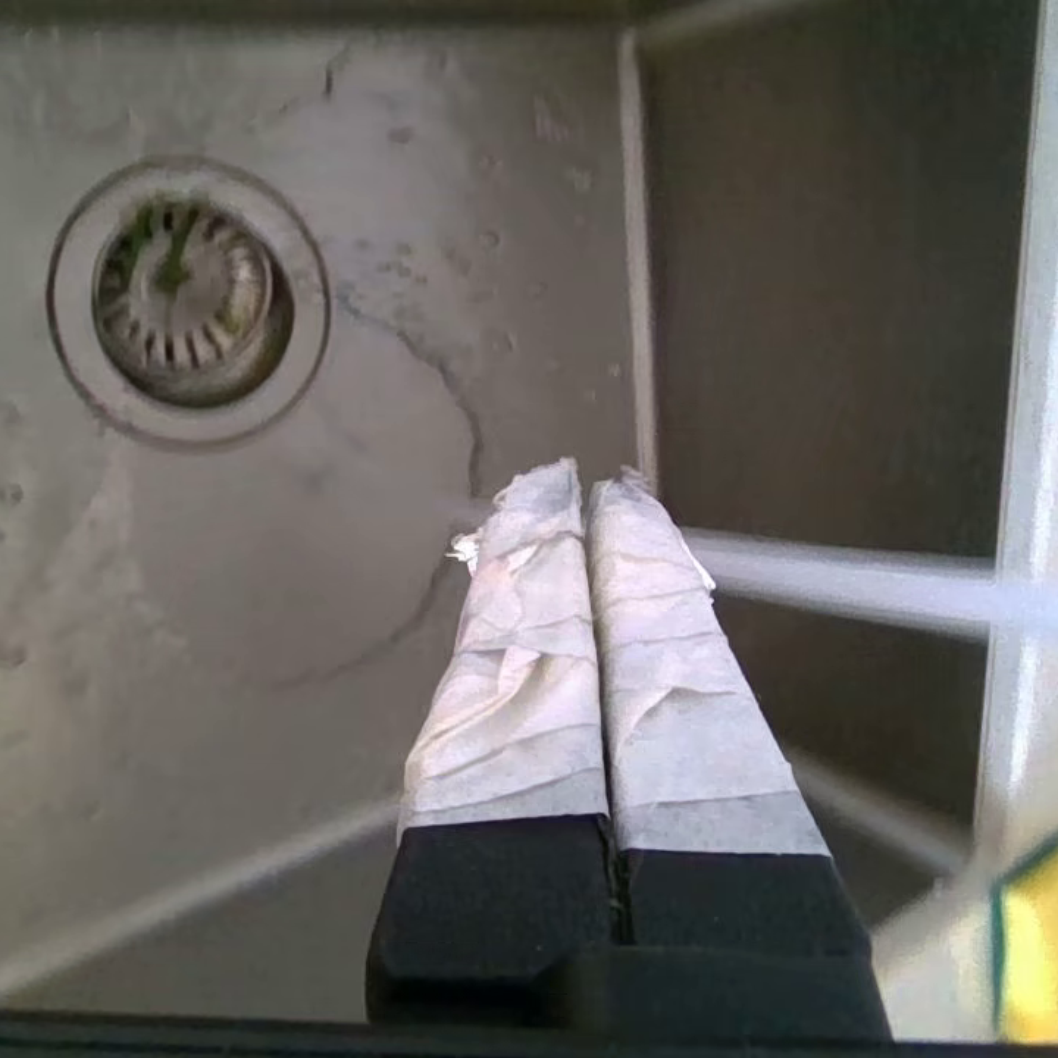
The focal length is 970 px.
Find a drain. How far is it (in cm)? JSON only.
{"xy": [188, 291], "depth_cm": 40.9}
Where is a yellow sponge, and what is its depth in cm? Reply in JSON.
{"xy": [1049, 894], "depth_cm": 41.5}
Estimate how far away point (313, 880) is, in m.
0.47
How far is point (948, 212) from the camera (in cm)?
37.6
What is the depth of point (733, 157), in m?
0.45
